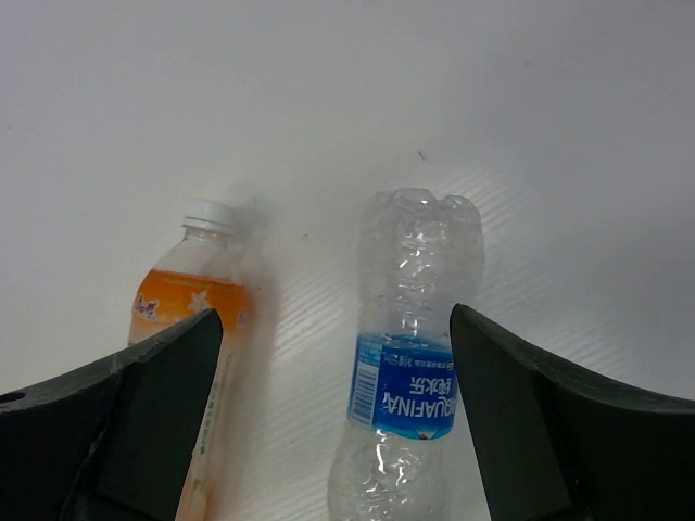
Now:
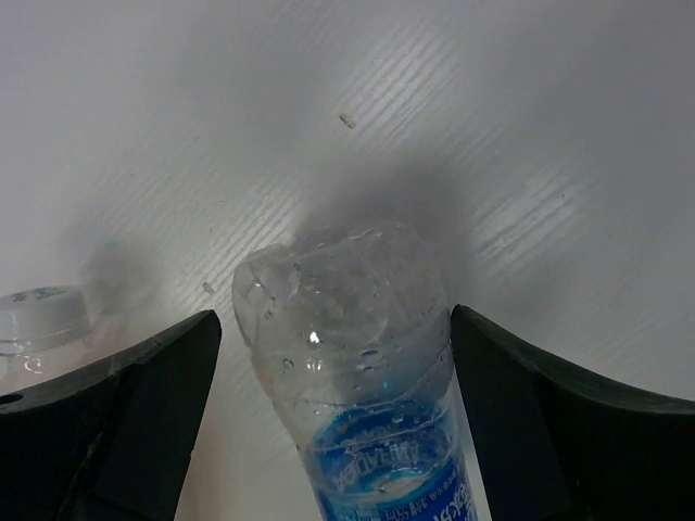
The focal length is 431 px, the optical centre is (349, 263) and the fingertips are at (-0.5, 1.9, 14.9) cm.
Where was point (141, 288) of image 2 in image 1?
[262, 230]
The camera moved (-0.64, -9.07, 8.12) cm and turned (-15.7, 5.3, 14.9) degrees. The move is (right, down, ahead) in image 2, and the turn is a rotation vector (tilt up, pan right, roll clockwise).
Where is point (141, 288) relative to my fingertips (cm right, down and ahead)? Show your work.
Same point in image 1: (262, 230)
Lens distortion: small
With the camera's turn undone = (262, 230) rotated by (15.7, -5.3, -14.9) degrees = (192, 136)
Parallax in y = 136 − 288 = -152 px
Pixels from centre = 136 − 263 = -127 px
Depth = (focal length × move down − pixels from centre × move ahead) ÷ parallax = (431 × (-9.07) − (-127) × 8.12) ÷ (-152) = (-3909.17 − (-1031.24)) ÷ (-152) = -2877.93 ÷ (-152) = 18.9 cm
Right of the camera = (x − centre x) × depth ÷ focal length = (141 − 349) × 18.9 ÷ 431 = -9.1 cm
Down from the camera = (y − centre y) × depth ÷ focal length = (288 − 263) × 18.9 ÷ 431 = 1.1 cm
Offset = (right, down, depth) − fingertips = (-9.1, 1.1, 18.9) − (-0.5, 1.9, 14.9) = (-8.6, -0.8, 4.0) cm
Is that point where the fingertips would close? no
